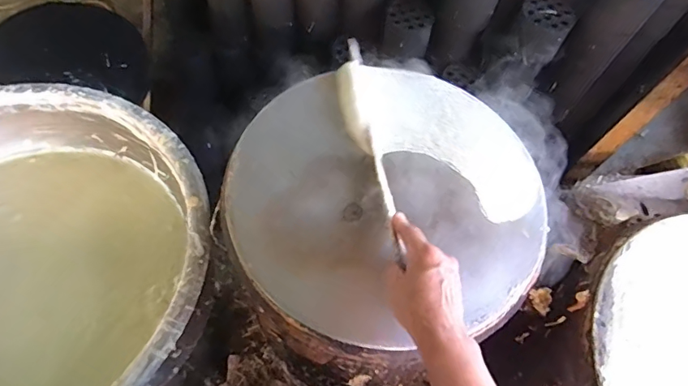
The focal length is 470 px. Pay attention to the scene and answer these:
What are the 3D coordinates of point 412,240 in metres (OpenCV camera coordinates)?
(0.066, 0.046, 0.455)

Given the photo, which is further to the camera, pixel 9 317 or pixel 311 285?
pixel 9 317

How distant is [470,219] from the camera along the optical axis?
1.803 ft

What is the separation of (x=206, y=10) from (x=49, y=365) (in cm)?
77.0

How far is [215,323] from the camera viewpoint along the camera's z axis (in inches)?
47.40

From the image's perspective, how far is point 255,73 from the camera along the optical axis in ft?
3.71

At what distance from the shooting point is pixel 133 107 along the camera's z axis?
2.500 ft

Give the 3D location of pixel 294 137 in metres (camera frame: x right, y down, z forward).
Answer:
(-0.061, -0.068, 0.580)

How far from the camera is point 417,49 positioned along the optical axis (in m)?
1.01

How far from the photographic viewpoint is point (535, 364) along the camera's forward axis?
0.61m

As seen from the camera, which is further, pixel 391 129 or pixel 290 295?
pixel 391 129

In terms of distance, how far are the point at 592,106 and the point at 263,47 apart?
825 millimetres

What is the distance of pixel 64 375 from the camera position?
67.8 centimetres

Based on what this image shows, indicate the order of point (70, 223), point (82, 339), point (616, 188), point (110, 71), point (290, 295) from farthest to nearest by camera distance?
point (616, 188)
point (110, 71)
point (70, 223)
point (82, 339)
point (290, 295)

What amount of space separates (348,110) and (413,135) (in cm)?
8.7

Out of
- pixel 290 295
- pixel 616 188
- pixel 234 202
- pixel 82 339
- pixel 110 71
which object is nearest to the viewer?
pixel 290 295

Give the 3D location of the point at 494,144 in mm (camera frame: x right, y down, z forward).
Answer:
(192, -62, 607)

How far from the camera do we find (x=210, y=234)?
66.8 centimetres

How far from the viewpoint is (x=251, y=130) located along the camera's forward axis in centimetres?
59.6

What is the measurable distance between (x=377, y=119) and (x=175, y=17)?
0.77 metres

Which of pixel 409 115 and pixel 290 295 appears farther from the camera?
pixel 409 115

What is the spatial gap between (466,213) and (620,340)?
31.33 inches

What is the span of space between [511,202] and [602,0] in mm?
513
